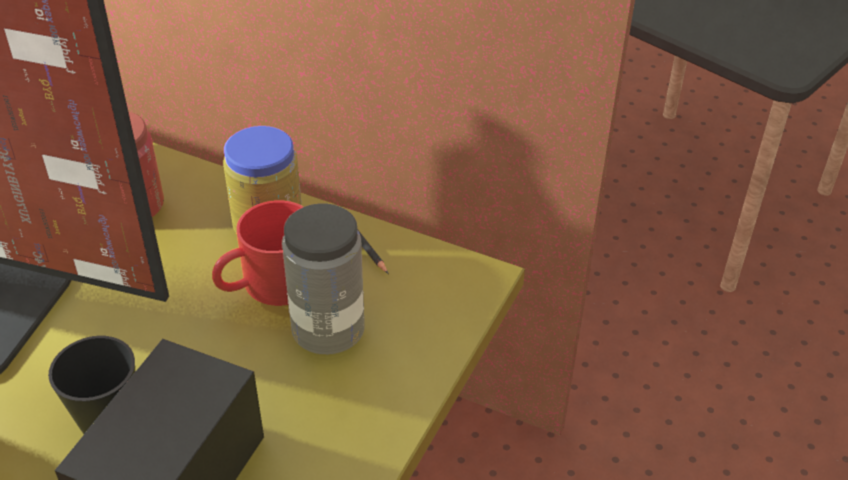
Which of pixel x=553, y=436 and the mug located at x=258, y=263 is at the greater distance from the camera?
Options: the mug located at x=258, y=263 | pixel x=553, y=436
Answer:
pixel x=553, y=436
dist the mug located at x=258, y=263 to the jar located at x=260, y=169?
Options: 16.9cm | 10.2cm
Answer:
10.2cm
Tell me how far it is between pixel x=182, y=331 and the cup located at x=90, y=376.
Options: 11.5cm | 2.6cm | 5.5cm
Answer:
11.5cm
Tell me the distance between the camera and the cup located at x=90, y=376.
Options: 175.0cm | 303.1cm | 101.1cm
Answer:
101.1cm
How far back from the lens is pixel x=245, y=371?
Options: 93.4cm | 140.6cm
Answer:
93.4cm
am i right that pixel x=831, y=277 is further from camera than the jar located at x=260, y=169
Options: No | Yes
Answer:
Yes
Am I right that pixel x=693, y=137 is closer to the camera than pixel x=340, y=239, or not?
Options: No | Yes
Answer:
No
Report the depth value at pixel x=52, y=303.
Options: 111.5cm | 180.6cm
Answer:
111.5cm
